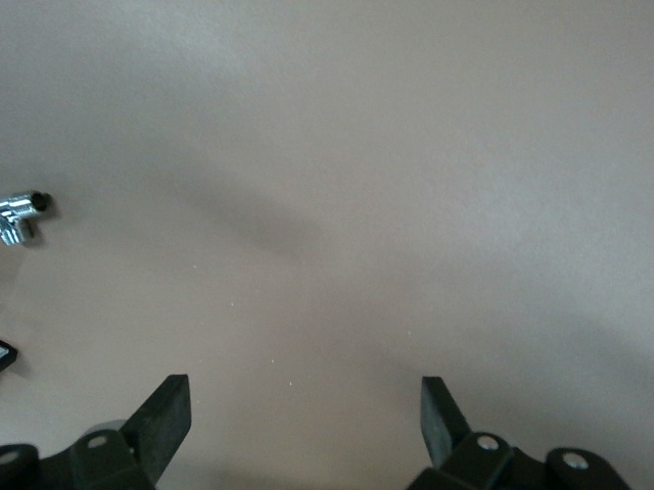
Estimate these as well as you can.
(1) Please report the distance between the lens and the spot at [84, 408]. Report lengths in millimetres. Return JSON.
Solution: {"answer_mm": 355}
(2) Please report the distance between the lens and the spot at [620, 445]. Report lengths in millimetres. Return JSON.
Solution: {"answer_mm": 338}
(3) Please report the distance between the lens and the spot at [418, 180]. Report lengths in millimetres. Return JSON.
Solution: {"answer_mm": 295}
(4) Please report the distance between the lens and the spot at [29, 204]. Report lengths in millimetres. Return JSON.
Solution: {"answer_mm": 295}
(5) Please report the distance between the lens and the spot at [624, 423]. Report lengths in millimetres. Return JSON.
Solution: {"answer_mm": 333}
(6) Please report the distance between the lens and the spot at [159, 325]. Report lengths in millimetres. Return JSON.
Solution: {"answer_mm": 333}
(7) Along the viewing direction, how far away is the spot at [611, 373] (millimetres)? Return JSON.
Solution: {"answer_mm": 324}
(8) How much distance lies between the spot at [418, 180] and the spot at [159, 325], point to point (millimetres)? Return JSON.
Solution: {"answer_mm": 242}
